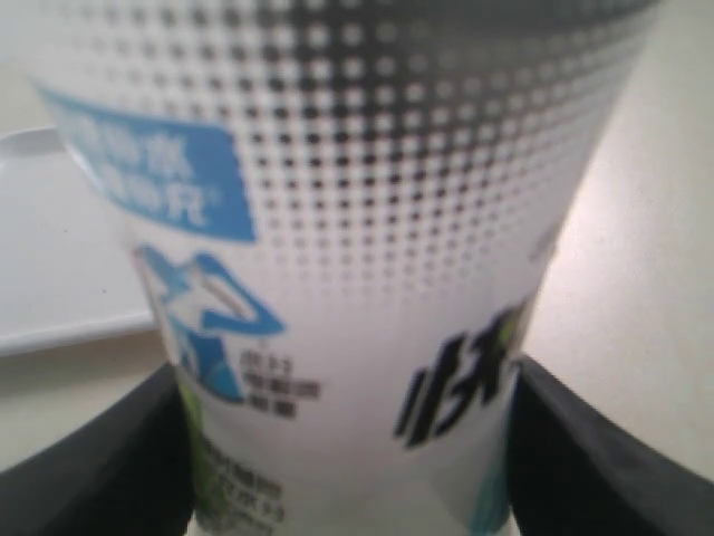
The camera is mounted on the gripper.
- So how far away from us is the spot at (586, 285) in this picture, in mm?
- 210 mm
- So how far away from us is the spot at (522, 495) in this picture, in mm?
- 88 mm
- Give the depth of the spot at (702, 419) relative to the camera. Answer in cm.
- 16.3 cm
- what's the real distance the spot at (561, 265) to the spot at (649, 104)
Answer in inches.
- 7.2 in
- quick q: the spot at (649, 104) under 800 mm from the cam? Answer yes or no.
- yes
